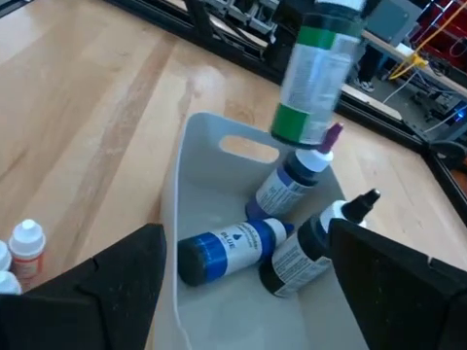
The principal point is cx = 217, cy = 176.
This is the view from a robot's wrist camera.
Q1. how far away is the blue-labelled bottle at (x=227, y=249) from the gripper's fingertips in x, y and z? use mm and camera axes x forward, y right, z down, measuring from the fingertips.
A1. 118, -4, 35

